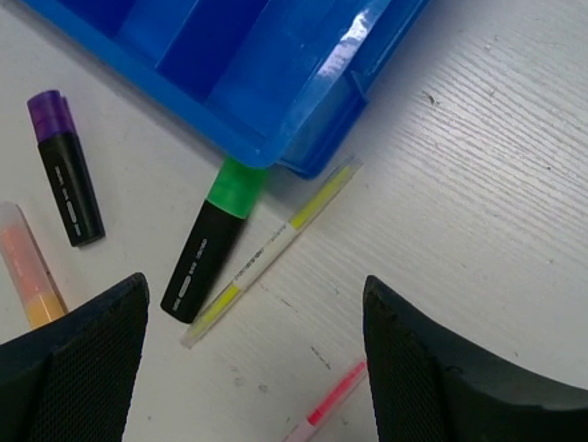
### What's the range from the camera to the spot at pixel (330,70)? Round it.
It's 21 centimetres away.

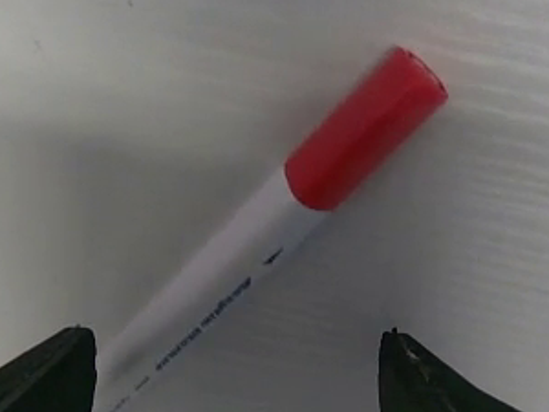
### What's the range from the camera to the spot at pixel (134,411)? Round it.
It's 17 centimetres away.

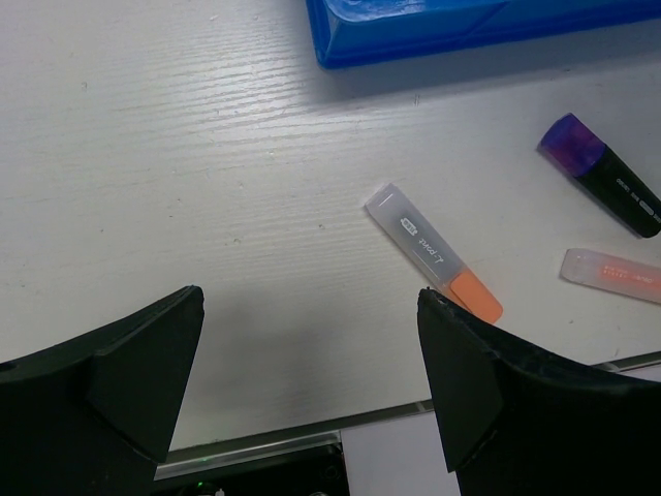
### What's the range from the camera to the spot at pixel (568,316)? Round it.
It's 29 centimetres away.

